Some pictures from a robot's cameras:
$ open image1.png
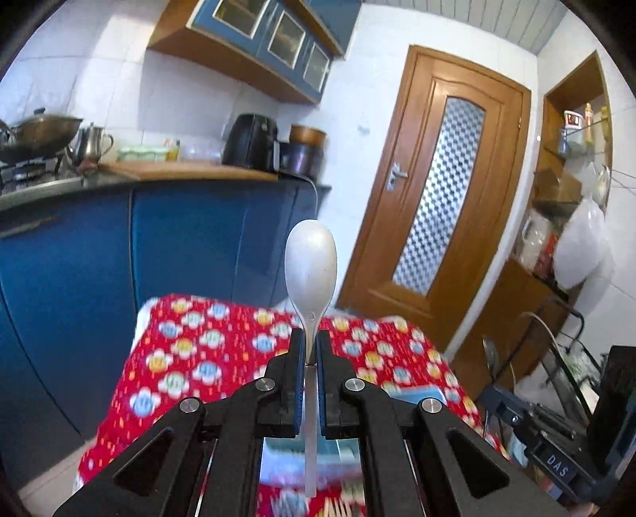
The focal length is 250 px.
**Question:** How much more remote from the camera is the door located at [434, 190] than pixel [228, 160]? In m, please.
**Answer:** Roughly 0.218 meters

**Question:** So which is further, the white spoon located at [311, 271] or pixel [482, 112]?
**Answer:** Pixel [482, 112]

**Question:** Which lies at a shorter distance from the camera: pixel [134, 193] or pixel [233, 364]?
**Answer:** Pixel [233, 364]

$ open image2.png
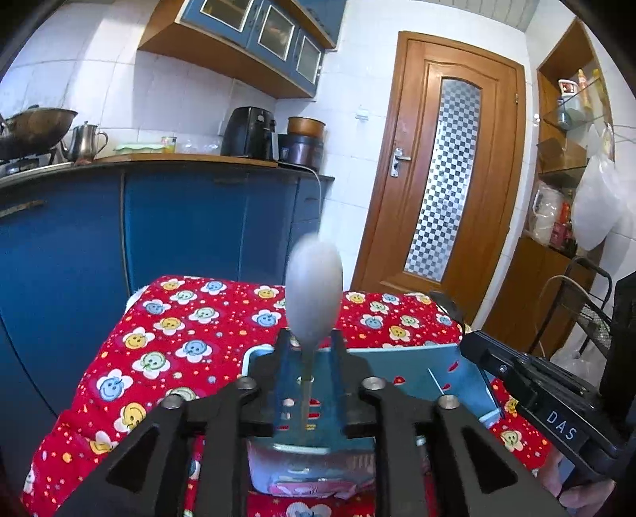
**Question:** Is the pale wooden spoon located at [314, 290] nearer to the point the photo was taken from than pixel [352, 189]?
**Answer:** Yes

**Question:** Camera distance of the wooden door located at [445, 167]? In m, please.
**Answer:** Roughly 1.171 meters

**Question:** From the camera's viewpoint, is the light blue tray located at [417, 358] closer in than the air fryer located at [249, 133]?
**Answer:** Yes

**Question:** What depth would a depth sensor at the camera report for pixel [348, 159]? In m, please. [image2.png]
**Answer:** Roughly 1.387 meters

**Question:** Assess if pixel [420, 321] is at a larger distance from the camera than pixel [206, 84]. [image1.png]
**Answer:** Yes

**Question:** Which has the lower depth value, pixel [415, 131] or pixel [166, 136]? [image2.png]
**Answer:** Pixel [166, 136]

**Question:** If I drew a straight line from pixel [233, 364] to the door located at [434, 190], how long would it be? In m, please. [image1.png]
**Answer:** Roughly 1.406 meters

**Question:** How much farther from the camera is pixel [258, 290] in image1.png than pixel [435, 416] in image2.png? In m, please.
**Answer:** 1.183 meters

